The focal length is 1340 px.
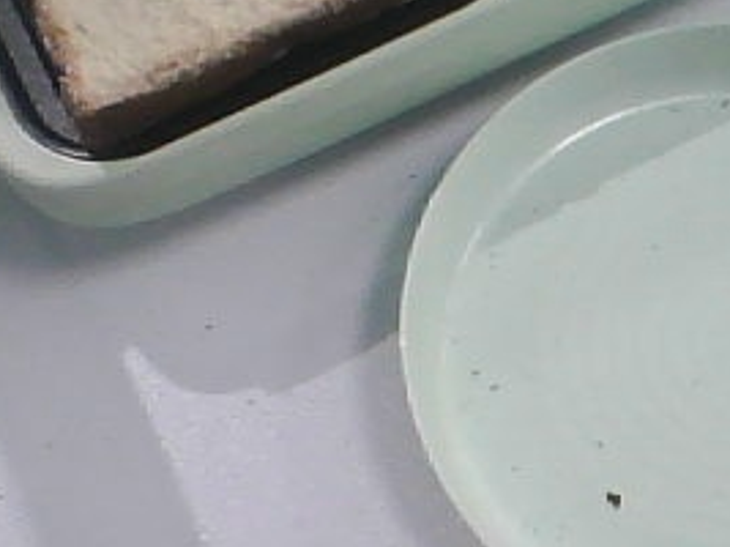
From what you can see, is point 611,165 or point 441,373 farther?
point 611,165

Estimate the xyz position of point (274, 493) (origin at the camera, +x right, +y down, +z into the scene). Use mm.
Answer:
(-24, 58, 354)

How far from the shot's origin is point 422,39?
0.34 metres

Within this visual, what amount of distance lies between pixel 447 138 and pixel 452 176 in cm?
3.3

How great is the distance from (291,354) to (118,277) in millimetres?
56

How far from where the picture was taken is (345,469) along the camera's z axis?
0.35m

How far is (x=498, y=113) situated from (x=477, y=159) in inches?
0.57

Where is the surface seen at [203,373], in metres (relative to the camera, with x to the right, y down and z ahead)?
(-0.044, 0.027, 0.372)

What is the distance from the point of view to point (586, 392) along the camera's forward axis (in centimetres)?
35.0

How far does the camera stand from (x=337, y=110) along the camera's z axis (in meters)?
0.35

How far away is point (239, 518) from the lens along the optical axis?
35.2 cm

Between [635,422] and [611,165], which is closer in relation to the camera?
[635,422]

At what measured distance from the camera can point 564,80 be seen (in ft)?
1.24

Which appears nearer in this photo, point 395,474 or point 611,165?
point 395,474

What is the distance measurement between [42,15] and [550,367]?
15.5 cm

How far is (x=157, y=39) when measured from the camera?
333mm

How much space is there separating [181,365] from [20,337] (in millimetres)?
46

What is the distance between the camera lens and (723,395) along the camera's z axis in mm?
345

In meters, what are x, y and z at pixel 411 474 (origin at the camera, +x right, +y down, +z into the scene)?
(0.012, 0.053, 0.352)

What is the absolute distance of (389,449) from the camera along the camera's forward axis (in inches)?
14.00

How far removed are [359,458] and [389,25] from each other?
0.368ft
